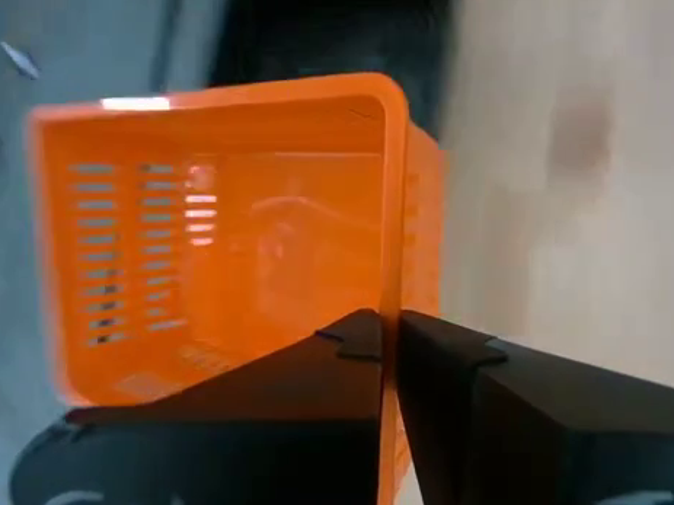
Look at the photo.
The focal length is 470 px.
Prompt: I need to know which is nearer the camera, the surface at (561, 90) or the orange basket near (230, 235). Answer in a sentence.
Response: Of the surface at (561, 90) and the orange basket near (230, 235), the camera is closer to the orange basket near (230, 235).

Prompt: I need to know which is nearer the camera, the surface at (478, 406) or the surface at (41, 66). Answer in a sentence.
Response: Of the surface at (478, 406) and the surface at (41, 66), the camera is closer to the surface at (478, 406).

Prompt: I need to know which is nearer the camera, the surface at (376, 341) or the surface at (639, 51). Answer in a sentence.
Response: Of the surface at (376, 341) and the surface at (639, 51), the camera is closer to the surface at (376, 341).

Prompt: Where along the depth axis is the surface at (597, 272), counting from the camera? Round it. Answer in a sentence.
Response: Seen from the camera, the surface at (597, 272) lies at a depth of 36 cm.

